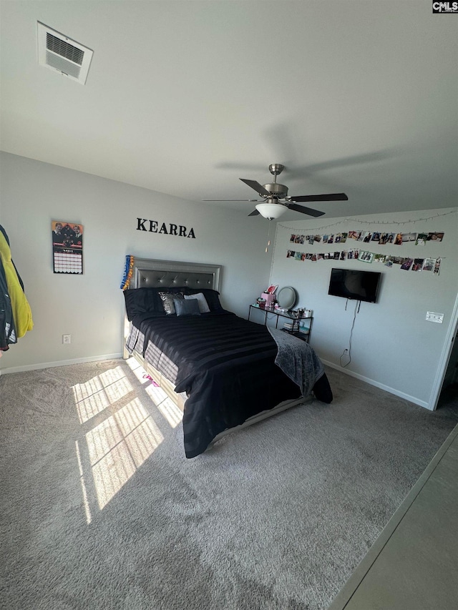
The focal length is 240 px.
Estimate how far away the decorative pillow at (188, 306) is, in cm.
338.8
